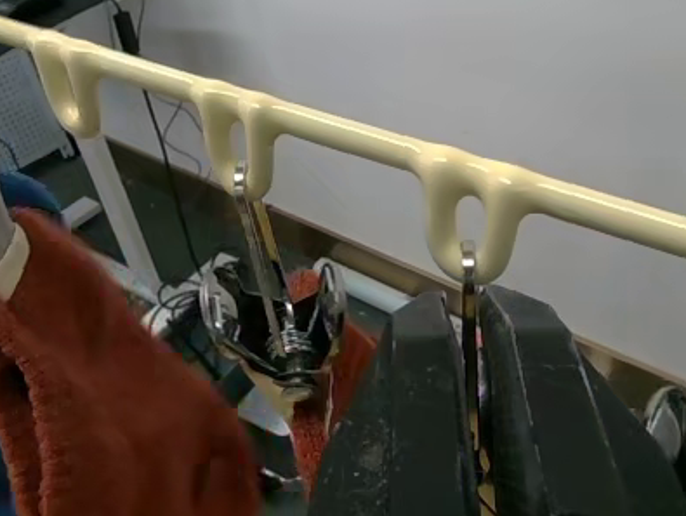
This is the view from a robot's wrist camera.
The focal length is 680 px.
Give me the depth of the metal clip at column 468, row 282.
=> about 11.8 cm
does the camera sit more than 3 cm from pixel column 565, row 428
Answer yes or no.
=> yes
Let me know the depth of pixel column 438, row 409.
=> about 6.9 cm
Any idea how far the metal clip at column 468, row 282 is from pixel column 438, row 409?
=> about 5.2 cm
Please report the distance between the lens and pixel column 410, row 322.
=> about 8.4 cm
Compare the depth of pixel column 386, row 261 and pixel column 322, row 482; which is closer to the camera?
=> pixel column 322, row 482
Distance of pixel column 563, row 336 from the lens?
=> about 7.9 cm
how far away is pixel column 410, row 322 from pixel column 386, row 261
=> about 120.5 cm
